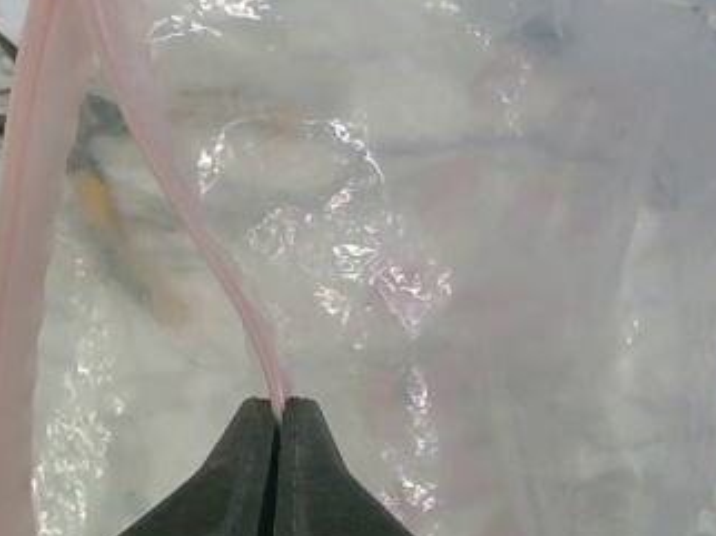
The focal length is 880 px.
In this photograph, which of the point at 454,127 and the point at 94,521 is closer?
the point at 94,521

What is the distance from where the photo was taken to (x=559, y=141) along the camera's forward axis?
0.44 m

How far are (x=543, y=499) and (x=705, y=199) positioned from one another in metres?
0.17

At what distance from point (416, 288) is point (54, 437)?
0.18 metres

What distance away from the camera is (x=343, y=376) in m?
0.42

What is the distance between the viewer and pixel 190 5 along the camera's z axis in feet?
1.43

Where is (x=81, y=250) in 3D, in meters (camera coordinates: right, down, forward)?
(-0.128, -0.008, 0.400)

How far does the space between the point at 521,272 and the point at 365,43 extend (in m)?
0.14

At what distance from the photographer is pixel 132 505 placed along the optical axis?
15.32 inches

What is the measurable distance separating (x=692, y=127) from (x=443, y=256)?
13.9cm

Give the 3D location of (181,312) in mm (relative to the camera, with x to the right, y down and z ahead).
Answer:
(-82, 21, 403)

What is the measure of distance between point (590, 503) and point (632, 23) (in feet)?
0.77

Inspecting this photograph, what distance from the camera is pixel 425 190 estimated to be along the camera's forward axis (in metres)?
0.43

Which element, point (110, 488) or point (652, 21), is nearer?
point (110, 488)

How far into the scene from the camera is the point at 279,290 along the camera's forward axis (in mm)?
420

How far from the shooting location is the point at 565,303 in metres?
0.43

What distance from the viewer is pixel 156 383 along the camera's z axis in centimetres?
39.8

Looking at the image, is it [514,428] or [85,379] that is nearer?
[85,379]

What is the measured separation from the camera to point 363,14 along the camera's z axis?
442mm

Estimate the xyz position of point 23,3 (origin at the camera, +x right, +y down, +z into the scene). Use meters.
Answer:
(-0.159, -0.125, 0.411)

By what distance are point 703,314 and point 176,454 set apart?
0.27m
